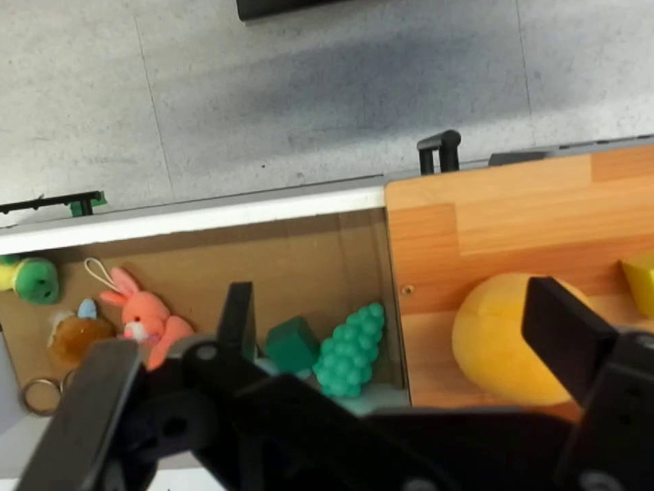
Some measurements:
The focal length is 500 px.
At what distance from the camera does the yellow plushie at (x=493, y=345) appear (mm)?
That's 231 mm.
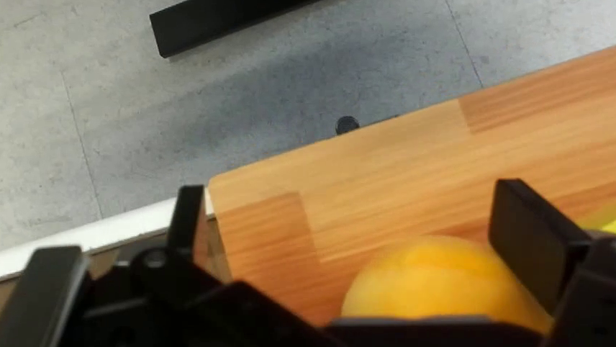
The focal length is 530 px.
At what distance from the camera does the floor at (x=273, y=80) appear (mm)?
That's 793 mm.
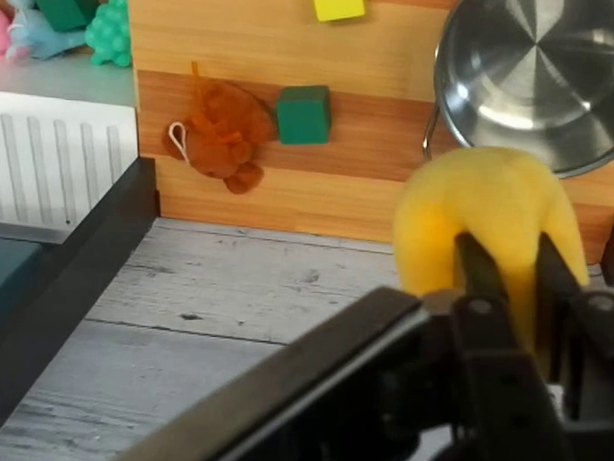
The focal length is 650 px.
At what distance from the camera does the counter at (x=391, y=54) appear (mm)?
That's 413 mm.
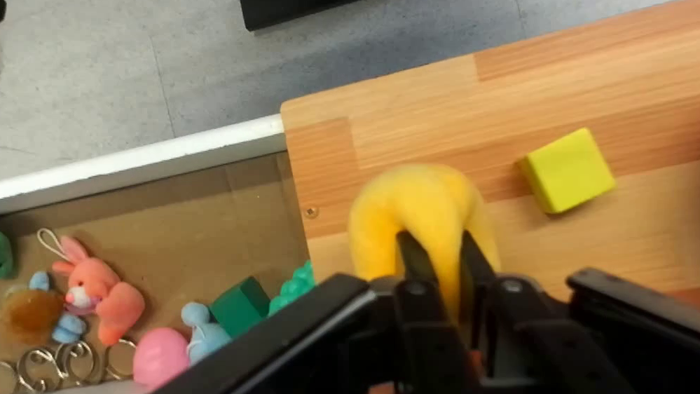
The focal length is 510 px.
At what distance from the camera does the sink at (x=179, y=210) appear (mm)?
That's 390 mm.
